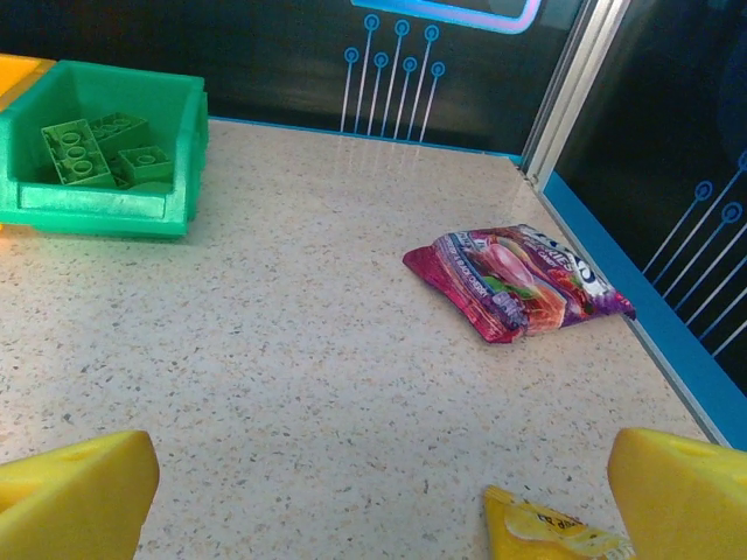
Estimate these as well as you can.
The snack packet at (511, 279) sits 0.347 metres from the camera.
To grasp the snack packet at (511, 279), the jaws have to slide right.
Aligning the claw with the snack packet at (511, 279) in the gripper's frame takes 0.101 metres right and 0.078 metres down.
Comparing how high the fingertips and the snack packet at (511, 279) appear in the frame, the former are lower.
